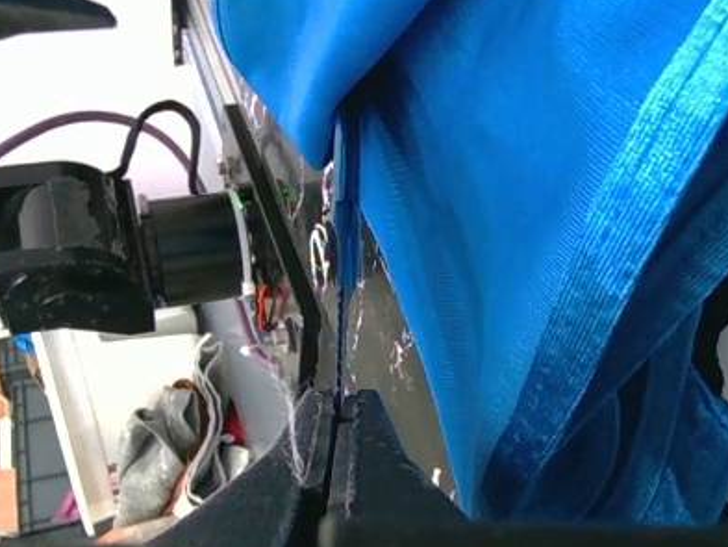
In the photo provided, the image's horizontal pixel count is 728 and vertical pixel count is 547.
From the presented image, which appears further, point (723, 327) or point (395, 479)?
point (723, 327)

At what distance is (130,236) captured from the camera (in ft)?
1.402

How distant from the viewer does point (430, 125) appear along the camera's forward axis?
162 mm

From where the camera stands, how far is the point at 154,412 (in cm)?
71.4

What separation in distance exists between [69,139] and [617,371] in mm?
667

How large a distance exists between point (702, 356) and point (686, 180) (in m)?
0.048

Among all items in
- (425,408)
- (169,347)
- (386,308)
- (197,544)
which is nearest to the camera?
(197,544)

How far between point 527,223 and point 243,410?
584 mm

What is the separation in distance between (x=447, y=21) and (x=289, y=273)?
0.270m

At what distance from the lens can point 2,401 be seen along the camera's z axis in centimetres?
275.6

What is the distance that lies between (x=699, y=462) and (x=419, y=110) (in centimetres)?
8.6

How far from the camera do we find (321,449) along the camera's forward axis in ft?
0.364

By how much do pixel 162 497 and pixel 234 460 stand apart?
0.252 ft

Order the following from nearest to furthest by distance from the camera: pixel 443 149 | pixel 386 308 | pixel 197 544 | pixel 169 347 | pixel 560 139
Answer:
pixel 197 544 < pixel 560 139 < pixel 443 149 < pixel 386 308 < pixel 169 347

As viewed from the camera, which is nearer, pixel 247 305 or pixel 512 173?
pixel 512 173

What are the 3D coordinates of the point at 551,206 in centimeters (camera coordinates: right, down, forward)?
(2.8, -1.0, 11.9)

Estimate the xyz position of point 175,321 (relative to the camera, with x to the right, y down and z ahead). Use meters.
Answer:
(-0.190, 0.049, 0.812)

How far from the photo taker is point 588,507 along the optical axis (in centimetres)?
13.7

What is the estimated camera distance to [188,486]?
0.686 metres

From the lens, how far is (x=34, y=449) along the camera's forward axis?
8.409 ft

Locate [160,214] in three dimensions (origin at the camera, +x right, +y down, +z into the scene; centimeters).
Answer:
(-11.1, -3.2, 44.3)

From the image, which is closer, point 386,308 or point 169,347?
point 386,308

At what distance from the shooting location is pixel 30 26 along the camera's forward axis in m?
0.236
